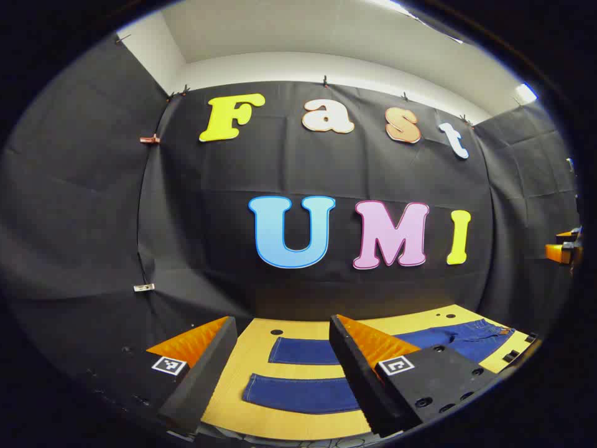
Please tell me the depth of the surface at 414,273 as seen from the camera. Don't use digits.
Sixty-nine centimetres.
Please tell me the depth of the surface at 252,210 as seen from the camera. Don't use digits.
Sixty-six centimetres.
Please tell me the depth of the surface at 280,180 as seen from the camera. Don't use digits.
Sixty-seven centimetres.
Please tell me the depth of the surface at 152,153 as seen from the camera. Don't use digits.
Sixty-three centimetres.
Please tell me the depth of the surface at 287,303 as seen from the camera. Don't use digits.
Seventy-one centimetres.
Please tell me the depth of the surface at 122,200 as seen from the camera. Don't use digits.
Forty-nine centimetres.
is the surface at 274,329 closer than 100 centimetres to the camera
Yes.
